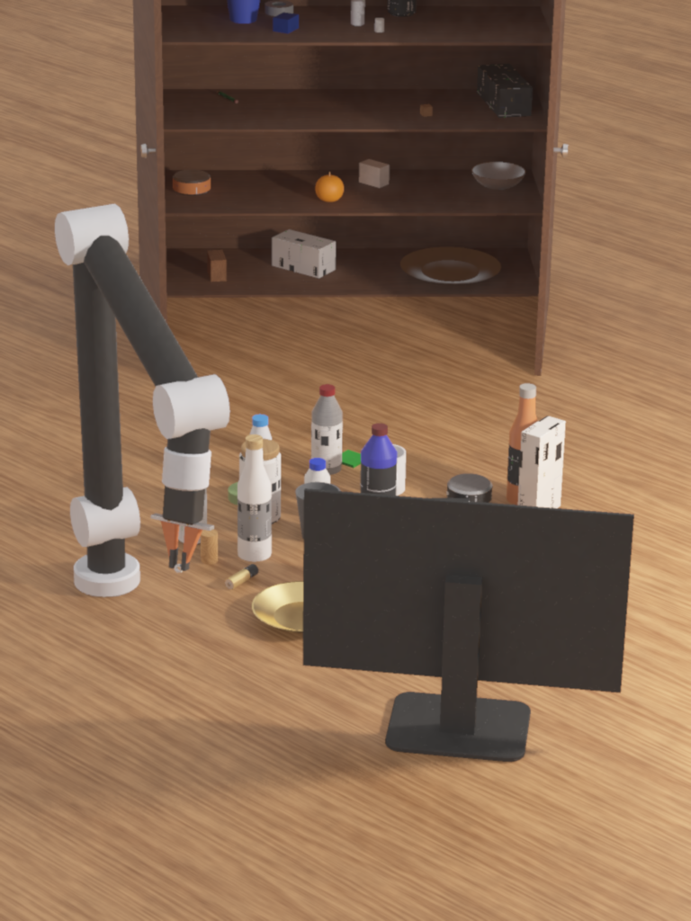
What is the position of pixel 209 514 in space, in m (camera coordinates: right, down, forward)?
(-0.253, 0.101, 4.501)

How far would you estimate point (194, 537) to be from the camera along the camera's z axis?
12.796ft

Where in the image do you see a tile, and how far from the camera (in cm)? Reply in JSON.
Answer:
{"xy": [351, 459], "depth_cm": 470.7}

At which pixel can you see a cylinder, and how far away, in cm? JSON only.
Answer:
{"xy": [209, 547], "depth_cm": 431.3}

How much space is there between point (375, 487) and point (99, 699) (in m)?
0.791

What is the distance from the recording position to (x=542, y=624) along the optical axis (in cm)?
374.3

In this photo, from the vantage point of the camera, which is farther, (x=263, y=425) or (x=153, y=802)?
(x=263, y=425)

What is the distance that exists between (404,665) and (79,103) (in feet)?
10.758

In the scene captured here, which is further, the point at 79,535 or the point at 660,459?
the point at 660,459

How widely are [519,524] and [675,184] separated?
268.9 cm

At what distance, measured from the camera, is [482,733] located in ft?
12.539

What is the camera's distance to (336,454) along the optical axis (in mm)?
4645

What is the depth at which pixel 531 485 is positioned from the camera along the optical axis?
14.640 ft

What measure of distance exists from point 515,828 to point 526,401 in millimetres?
1093

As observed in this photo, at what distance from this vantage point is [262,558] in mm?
4342

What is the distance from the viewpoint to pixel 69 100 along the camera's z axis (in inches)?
264.92

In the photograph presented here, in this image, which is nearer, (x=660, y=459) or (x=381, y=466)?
(x=381, y=466)

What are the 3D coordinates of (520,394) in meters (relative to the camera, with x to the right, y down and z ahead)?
(0.323, -0.122, 4.478)

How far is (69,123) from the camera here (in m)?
6.545
